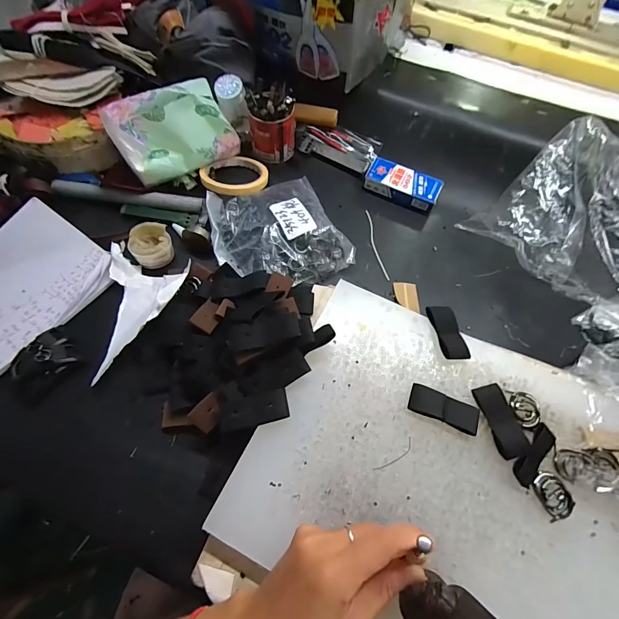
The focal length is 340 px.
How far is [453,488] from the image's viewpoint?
0.930 feet

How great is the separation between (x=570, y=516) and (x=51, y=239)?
581 mm

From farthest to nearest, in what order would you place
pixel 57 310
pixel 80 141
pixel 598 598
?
pixel 80 141 > pixel 57 310 > pixel 598 598

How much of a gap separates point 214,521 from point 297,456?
0.079 m

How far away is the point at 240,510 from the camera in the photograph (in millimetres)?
267

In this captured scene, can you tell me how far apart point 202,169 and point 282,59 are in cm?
19.7

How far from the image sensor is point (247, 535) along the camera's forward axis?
25.9cm

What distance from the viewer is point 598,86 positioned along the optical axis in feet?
1.685

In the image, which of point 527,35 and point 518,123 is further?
point 527,35

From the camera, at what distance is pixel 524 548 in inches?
10.51

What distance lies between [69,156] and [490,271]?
0.568 meters

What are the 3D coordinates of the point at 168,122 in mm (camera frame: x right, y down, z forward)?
(-174, -230, 419)

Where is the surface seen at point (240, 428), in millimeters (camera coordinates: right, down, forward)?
(-60, 104, 297)

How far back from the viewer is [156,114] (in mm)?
410

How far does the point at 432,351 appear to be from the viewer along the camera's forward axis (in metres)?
0.339

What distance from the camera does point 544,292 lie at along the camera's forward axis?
43.8 centimetres

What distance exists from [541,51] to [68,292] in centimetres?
74.8

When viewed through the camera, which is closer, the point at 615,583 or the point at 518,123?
the point at 615,583

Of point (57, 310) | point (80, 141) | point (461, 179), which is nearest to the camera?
point (57, 310)

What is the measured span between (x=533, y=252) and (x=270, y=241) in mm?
353

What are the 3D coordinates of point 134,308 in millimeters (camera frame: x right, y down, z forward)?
(-201, -2, 393)

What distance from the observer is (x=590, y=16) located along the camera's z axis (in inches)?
21.78

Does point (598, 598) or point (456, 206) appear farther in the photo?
point (456, 206)
